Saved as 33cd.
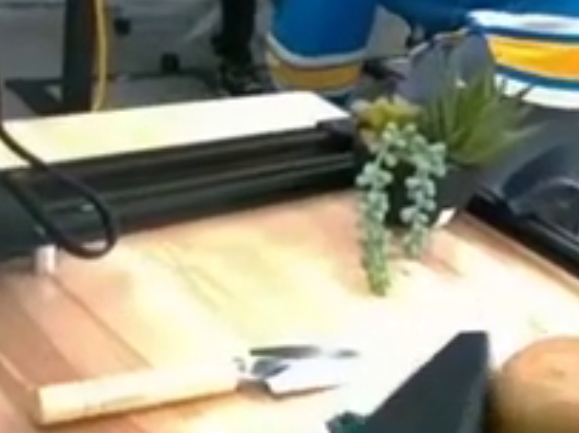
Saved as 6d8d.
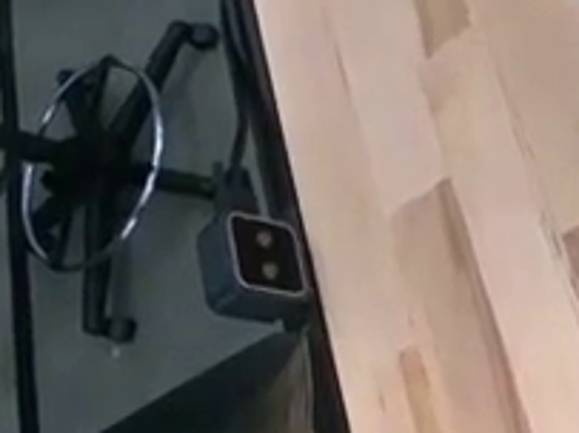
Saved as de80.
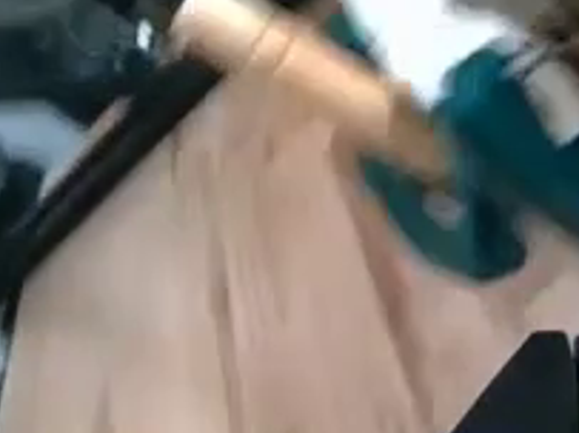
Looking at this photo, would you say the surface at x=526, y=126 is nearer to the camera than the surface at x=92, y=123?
Yes

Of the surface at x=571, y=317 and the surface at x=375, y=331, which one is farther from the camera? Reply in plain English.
The surface at x=375, y=331, I'd say.

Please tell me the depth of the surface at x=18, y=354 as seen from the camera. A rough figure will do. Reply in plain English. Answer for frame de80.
0.75 m or so.

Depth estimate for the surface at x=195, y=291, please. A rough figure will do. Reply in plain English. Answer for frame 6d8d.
Looks like 1.92 m.

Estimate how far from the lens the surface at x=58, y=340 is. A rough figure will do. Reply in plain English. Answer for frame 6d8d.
2.22 m from the camera.

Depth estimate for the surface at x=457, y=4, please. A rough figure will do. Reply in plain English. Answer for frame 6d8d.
0.47 m.

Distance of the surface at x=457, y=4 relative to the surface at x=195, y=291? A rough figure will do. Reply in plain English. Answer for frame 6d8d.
approx 1.49 m

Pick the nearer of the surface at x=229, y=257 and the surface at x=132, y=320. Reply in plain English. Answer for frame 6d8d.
The surface at x=229, y=257 is the nearer one.

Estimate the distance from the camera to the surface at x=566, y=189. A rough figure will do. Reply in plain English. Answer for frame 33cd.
About 0.70 m from the camera.

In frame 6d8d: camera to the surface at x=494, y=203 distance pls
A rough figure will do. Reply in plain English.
Its depth is about 0.43 m.

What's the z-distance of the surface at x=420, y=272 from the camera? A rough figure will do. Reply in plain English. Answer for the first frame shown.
I'd say 0.62 m.

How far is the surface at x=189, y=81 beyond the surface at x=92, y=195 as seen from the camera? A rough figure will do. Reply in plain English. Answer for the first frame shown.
2.69 m behind.

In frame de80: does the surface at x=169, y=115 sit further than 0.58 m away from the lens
Yes

